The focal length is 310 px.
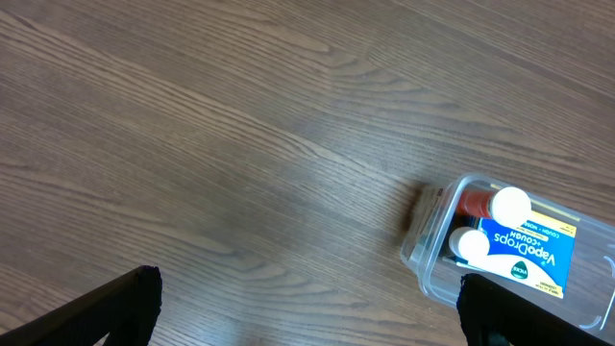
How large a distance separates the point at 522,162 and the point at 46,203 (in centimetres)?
60.1

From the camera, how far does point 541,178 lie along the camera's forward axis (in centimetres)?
41.1

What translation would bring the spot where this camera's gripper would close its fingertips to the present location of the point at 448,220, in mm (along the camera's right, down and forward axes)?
(136, 11, 205)

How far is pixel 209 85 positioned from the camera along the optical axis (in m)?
0.386

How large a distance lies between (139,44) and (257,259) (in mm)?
301

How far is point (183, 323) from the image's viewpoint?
1.246ft

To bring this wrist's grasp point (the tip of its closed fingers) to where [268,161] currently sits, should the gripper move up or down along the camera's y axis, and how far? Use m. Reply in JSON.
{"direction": "up", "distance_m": 0.048}

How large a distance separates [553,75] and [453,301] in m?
0.335

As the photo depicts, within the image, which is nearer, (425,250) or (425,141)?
(425,250)

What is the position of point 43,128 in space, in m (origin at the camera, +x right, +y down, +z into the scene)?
(-0.320, -0.055, 0.373)

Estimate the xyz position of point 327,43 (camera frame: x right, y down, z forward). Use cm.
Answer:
(2.3, -16.5, 39.5)

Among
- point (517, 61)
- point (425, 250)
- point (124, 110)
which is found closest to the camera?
point (425, 250)

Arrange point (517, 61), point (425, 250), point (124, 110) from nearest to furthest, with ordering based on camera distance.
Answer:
point (425, 250) → point (124, 110) → point (517, 61)

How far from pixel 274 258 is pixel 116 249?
191mm

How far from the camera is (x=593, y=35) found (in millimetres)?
418

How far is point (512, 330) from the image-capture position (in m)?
0.071

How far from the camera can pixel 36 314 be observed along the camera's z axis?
0.369 meters

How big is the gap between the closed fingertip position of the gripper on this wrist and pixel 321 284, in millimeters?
314

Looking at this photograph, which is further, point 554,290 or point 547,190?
point 547,190

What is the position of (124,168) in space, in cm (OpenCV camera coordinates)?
(-22.4, -0.6, 37.8)

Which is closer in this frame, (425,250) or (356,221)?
(425,250)

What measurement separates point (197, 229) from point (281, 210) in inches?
4.12

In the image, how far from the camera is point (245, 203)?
38.6cm

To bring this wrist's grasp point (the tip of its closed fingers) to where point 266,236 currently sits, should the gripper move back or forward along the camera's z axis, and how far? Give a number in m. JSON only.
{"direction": "forward", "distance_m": 0.292}

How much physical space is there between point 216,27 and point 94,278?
1.119 ft

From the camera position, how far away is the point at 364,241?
39.5 cm

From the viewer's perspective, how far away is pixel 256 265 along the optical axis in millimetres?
386
